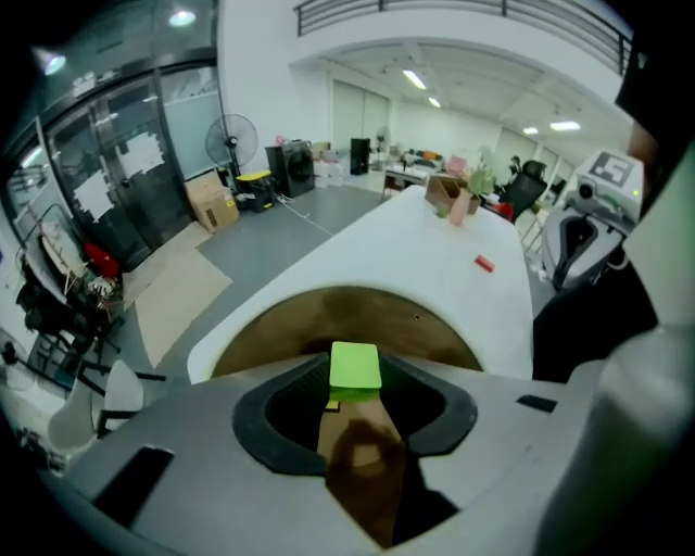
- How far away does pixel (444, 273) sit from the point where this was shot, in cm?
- Approx. 38.4 centimeters
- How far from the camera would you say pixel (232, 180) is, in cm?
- Approx. 211.9 centimeters
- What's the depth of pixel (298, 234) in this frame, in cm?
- Approx. 179.2 centimeters
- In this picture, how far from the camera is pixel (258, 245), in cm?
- Approx. 162.3 centimeters
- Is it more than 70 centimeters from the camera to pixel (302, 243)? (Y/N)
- Y
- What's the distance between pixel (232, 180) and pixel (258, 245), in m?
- Approx. 1.639 meters
